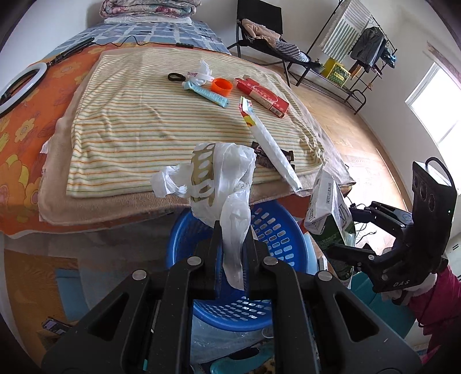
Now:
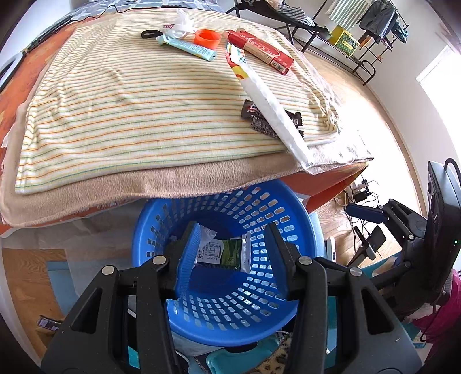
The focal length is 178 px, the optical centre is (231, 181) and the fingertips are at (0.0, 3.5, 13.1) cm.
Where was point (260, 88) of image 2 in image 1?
[264, 133]
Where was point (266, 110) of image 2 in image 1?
[268, 150]
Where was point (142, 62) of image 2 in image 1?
[174, 104]
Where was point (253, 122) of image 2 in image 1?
[258, 159]
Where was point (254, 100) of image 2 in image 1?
[259, 142]
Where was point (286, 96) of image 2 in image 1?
[282, 137]
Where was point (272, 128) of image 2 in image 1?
[272, 163]
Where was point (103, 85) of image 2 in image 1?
[145, 120]
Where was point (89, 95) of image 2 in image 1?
[134, 127]
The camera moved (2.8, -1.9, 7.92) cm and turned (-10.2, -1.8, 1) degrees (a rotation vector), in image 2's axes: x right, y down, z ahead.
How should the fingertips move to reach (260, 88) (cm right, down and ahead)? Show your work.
In image 1: (264, 133)
Lens distortion: too large to triangulate
Estimated depth ≈ 19.8 cm
Right of the camera ≈ 3.7 cm
Down from the camera ≈ -11.7 cm
Offset = (right, down, depth) - fingertips = (3.7, -11.7, 19.8) - (0.0, 3.5, 13.1) = (3.7, -15.2, 6.7) cm
Between the fingers? no
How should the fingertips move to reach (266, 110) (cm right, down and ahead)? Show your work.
In image 1: (268, 150)
Lens distortion: small
Without the rotation = (268, 150) rotated by (10.2, 1.8, -1) degrees = (275, 115)
Parallax in x = 275 - 266 = 9 px, too small to triangulate
Estimated depth ≈ 19.7 cm
Right of the camera ≈ 4.3 cm
Down from the camera ≈ -8.5 cm
Offset = (right, down, depth) - fingertips = (4.3, -8.5, 19.7) - (0.0, 3.5, 13.1) = (4.3, -12.0, 6.6) cm
Between the fingers? no
